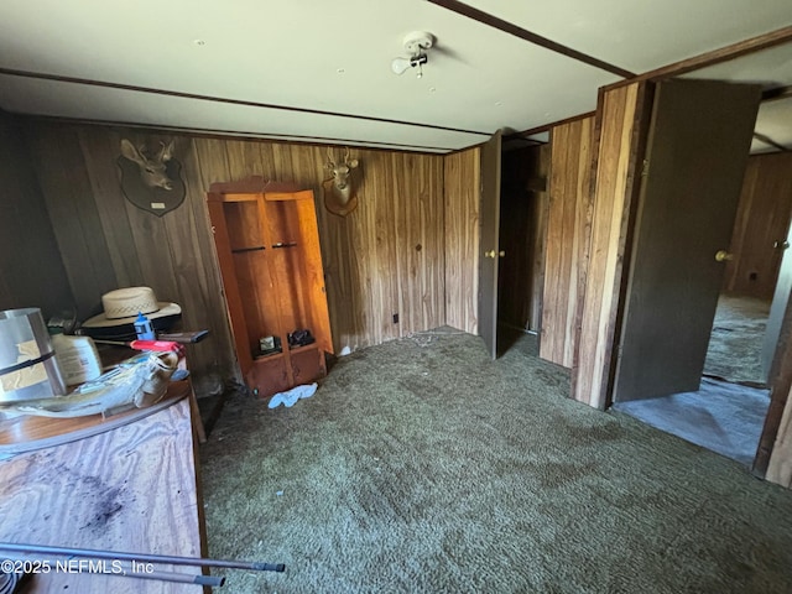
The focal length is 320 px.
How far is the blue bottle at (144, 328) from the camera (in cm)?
146.9
